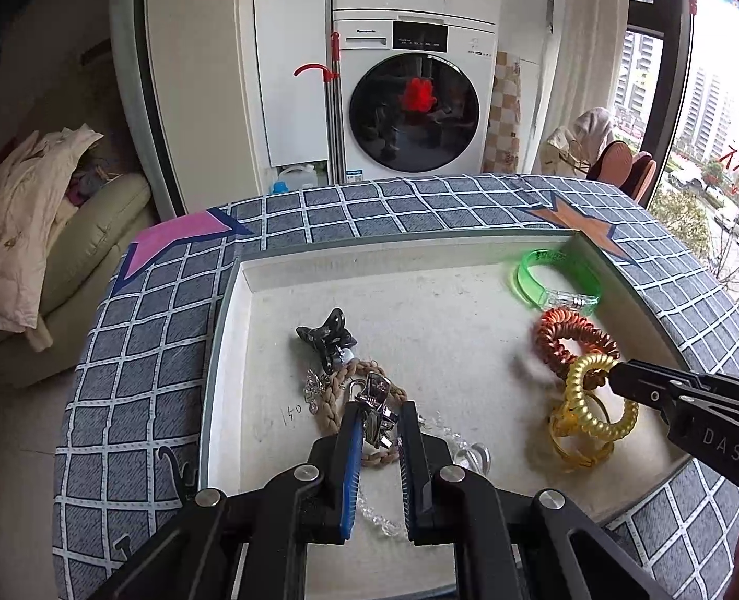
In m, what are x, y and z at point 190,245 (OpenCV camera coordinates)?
(-0.190, -0.061, 0.303)

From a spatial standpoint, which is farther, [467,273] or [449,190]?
[449,190]

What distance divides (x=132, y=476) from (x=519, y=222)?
0.404m

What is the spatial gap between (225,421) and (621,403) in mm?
243

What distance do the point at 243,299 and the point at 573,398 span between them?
0.711 feet

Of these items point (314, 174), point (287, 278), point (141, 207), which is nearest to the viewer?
point (287, 278)

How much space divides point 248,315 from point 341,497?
17.6cm

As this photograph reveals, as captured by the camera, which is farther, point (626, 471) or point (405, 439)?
point (626, 471)

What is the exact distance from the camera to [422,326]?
208 millimetres

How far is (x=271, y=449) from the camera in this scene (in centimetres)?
15.1

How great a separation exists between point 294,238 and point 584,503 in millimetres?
305

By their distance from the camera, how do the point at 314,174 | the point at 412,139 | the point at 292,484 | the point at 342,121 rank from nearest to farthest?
the point at 292,484
the point at 342,121
the point at 412,139
the point at 314,174

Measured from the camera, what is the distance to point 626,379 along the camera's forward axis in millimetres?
128

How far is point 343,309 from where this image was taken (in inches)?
8.70

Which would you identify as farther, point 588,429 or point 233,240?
point 233,240

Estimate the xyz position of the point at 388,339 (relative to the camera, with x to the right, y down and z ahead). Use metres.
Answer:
(0.012, 0.025, 0.201)

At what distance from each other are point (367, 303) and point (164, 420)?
15.9 cm

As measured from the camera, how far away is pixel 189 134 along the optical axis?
0.729 m

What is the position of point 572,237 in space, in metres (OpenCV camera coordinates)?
(0.182, -0.061, 0.247)

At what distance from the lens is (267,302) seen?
9.02 inches

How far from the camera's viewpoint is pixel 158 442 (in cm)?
15.2

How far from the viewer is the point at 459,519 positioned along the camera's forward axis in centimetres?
6.0

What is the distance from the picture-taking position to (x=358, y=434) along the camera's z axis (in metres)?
0.095
